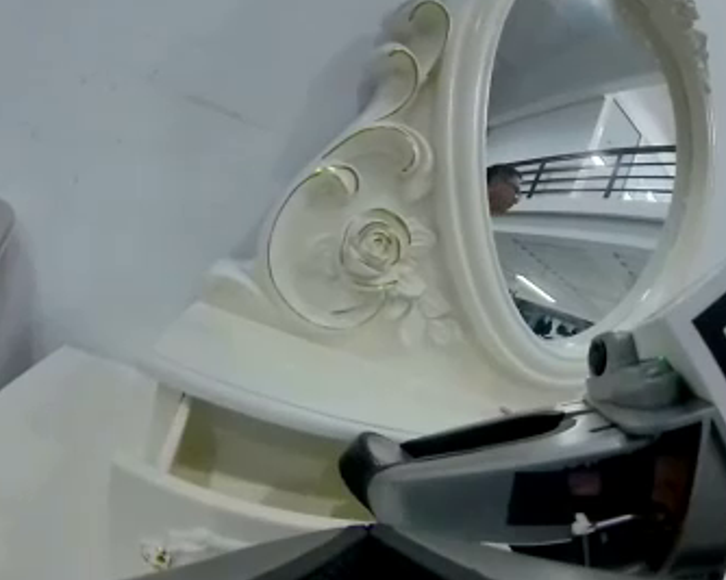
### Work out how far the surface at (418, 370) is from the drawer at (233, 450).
19.8 cm

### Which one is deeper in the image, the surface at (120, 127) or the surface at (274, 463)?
the surface at (120, 127)

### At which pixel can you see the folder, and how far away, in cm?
I don't see any folder in this image.

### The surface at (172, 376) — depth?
13.8 cm

